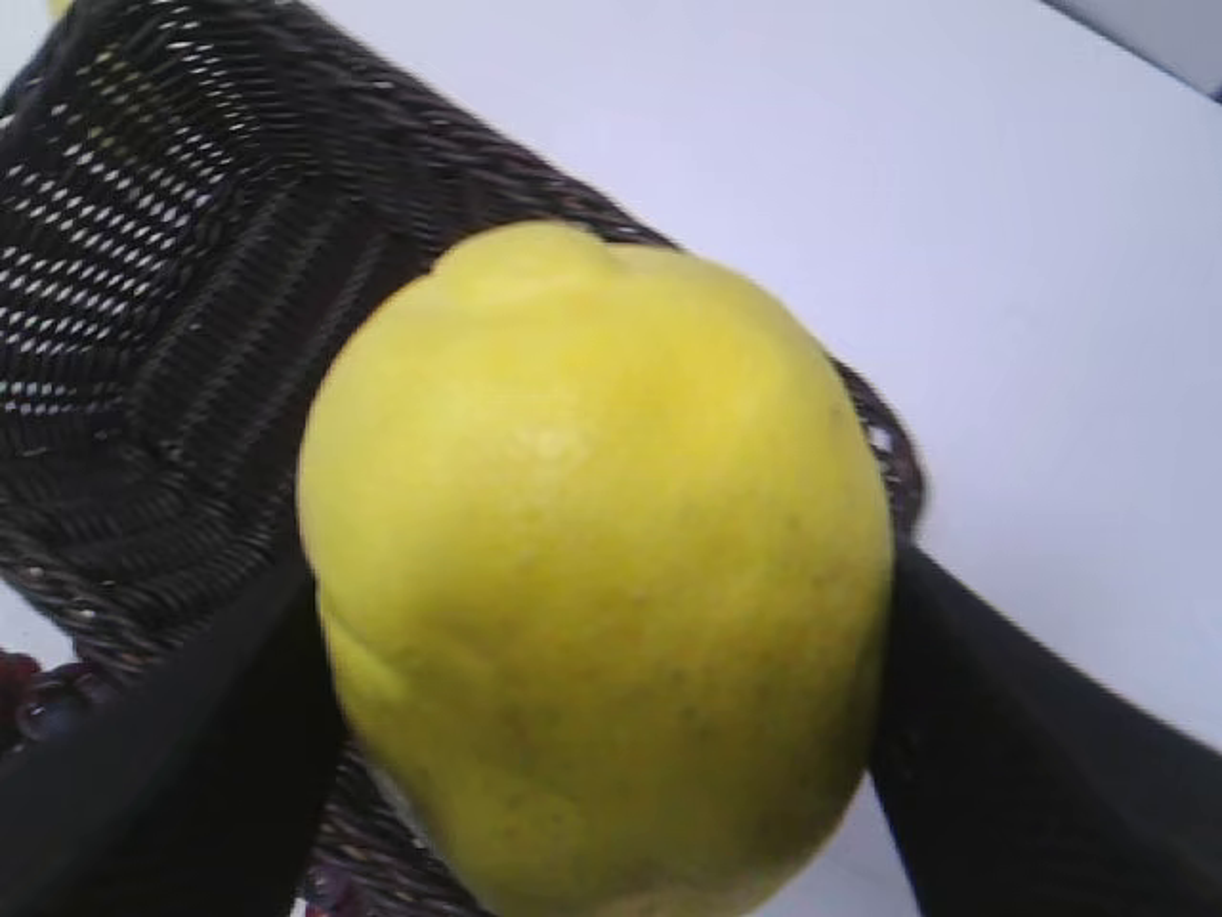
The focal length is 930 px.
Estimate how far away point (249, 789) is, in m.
0.090
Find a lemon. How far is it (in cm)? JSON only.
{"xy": [594, 575], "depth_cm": 8.2}
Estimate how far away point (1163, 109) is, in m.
0.334
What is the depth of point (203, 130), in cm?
35.3
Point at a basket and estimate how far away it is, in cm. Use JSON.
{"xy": [174, 287], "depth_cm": 37.4}
